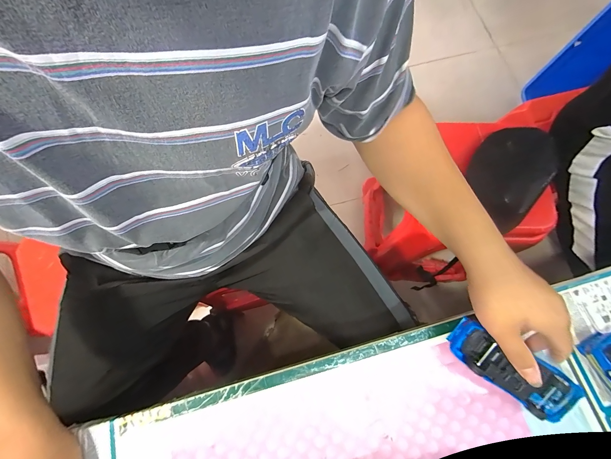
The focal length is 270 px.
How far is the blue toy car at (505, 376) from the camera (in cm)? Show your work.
Opposite edges: (455, 326), (571, 409)
Physical size ≈ 16.5 cm
Size in the image = sqrt((571 - 455)^2 + (409 - 326)^2) = 143 px
Distance from the camera = focal length * physical size / size in the image = 270 * 16.5 / 143 = 31.2 cm
